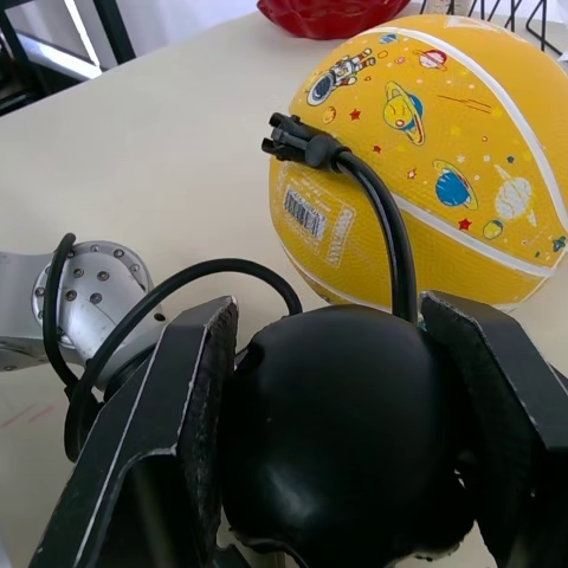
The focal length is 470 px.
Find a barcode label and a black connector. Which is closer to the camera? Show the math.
Barcode label: at (298, 207), depth ~ 23.4 cm
Black connector: at (296, 141), depth ~ 19.2 cm
Comparison: 19.2 < 23.4
Closer: black connector
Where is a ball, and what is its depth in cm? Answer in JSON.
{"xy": [469, 121], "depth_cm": 19.4}
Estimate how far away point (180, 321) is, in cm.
8.0
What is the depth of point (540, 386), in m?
0.06
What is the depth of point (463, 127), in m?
0.19
